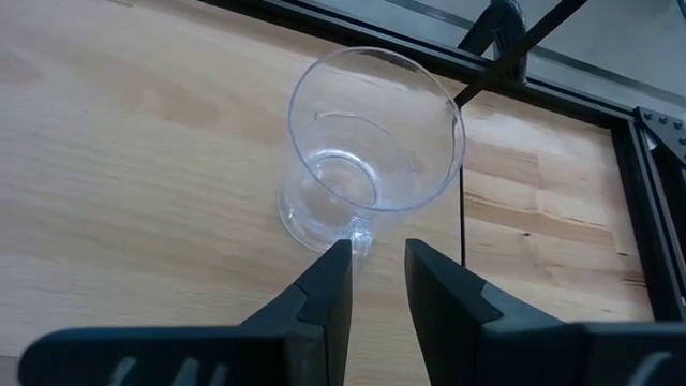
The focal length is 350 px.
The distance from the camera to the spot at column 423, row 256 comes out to 9.1 cm.
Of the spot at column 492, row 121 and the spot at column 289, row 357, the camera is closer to the spot at column 289, row 357.
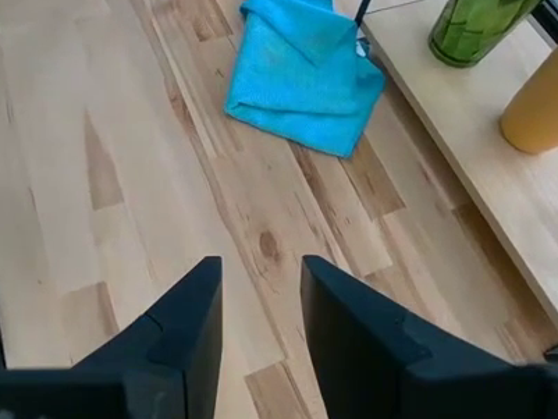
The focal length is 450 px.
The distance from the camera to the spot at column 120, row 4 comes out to 53.7 cm.
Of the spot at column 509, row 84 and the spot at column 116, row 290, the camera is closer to the spot at column 116, row 290.
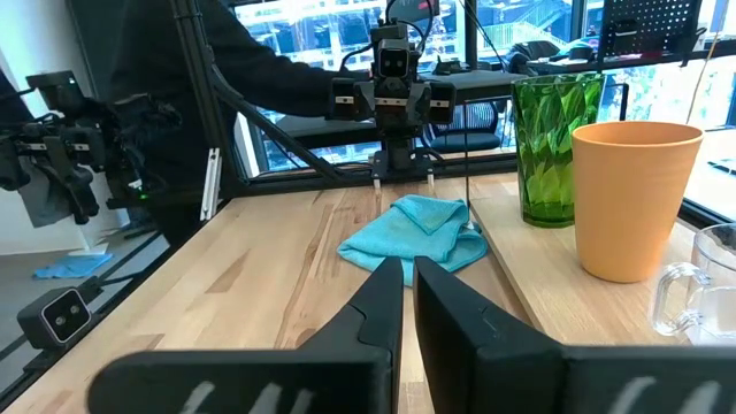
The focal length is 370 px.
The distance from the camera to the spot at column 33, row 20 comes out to 245.3 cm.
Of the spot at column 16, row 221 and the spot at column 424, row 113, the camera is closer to the spot at column 424, row 113.
